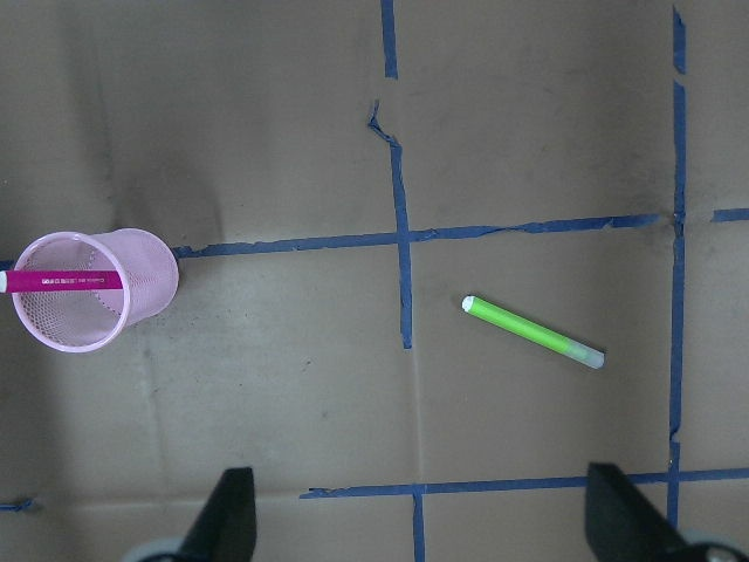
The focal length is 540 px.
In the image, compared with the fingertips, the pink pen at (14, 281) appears higher.
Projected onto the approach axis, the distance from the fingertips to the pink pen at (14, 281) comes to 23 centimetres.
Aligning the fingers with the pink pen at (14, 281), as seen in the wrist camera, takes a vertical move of 4 centimetres up.
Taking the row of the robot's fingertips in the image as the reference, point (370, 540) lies below it.
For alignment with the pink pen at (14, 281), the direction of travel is left.
